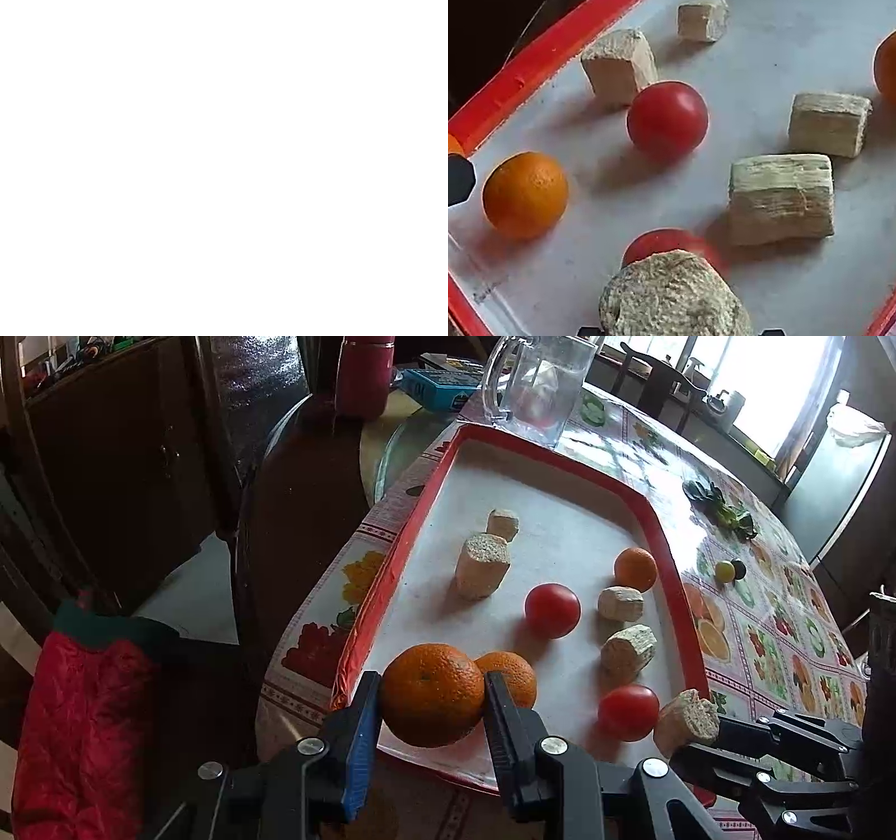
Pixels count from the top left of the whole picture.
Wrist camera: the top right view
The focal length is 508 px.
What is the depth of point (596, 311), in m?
0.176
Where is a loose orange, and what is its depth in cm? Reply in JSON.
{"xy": [525, 195], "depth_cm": 18.5}
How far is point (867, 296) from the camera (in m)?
0.151
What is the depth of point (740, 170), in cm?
16.2
